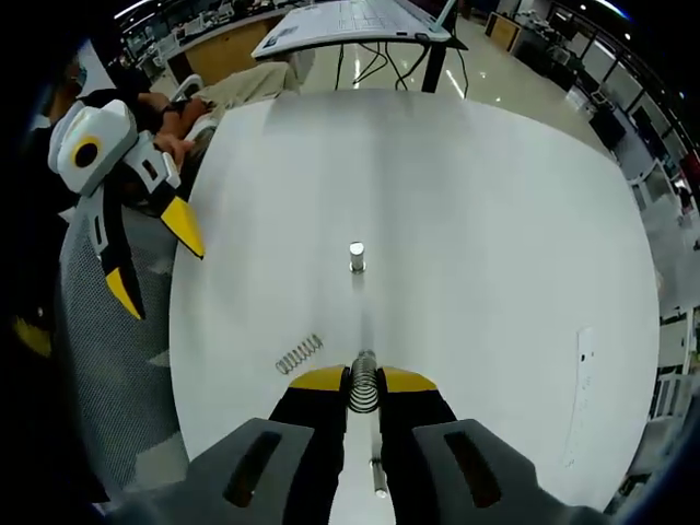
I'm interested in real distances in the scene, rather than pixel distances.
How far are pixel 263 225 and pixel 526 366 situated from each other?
1.184 feet

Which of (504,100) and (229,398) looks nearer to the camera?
(229,398)

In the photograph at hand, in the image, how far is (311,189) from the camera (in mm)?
265

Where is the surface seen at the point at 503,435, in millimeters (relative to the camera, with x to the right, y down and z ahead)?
(176, 205, 185)

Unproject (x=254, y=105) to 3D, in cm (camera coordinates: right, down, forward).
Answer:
(-19.6, -30.3, 32.2)

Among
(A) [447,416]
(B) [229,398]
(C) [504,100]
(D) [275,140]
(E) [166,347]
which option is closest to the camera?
(A) [447,416]

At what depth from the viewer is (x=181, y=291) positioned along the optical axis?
230mm

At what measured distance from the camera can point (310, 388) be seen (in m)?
0.08

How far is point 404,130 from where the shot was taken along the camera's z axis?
0.970 ft

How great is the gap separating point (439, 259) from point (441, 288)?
0.03 meters

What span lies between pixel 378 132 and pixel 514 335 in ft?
1.06

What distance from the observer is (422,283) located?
0.772ft

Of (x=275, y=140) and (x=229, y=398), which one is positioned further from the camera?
(x=275, y=140)

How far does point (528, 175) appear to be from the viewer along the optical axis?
11.14 inches

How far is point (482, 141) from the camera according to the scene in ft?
0.97

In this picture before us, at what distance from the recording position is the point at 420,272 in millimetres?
238

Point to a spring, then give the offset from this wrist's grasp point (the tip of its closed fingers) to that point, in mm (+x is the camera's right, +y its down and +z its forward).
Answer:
[363, 386], offset (-2, -4, -23)

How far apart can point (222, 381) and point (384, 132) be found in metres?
0.38
